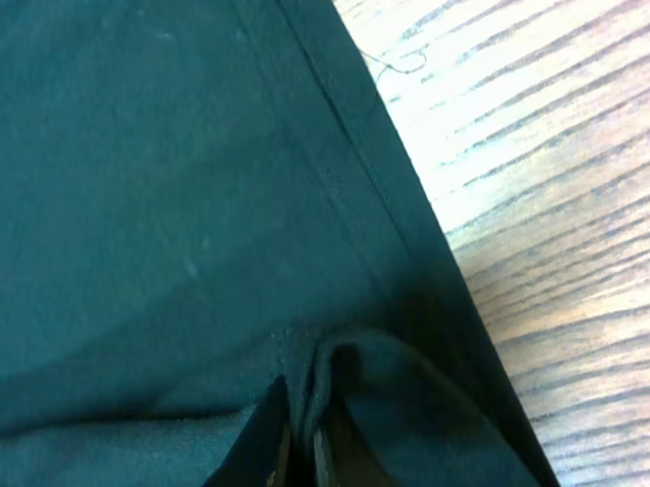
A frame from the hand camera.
1. Distance, pixel (513, 19) to pixel (64, 107)?
a: 0.291 meters
b: 0.191 meters
b
2. Need depth of pixel (159, 309) from the camera.
a: 0.125 meters
b: 0.188 meters
b
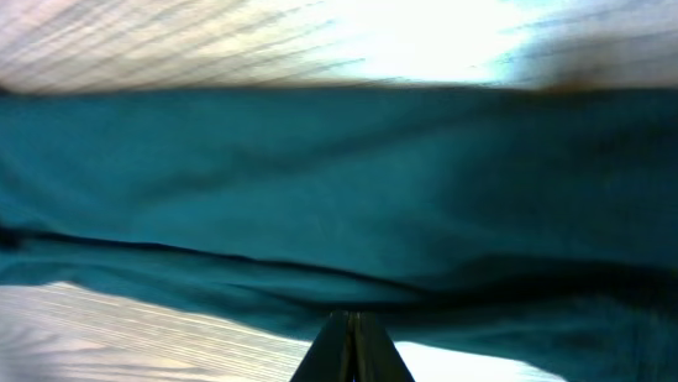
3. Distance, pixel (250, 4) to pixel (556, 137)?
a: 0.265 meters
b: 0.139 meters
b
4. Need depth of pixel (556, 137) from the camera.
a: 0.575 meters
b: 0.290 meters
c: 0.073 meters
d: 0.146 meters
d
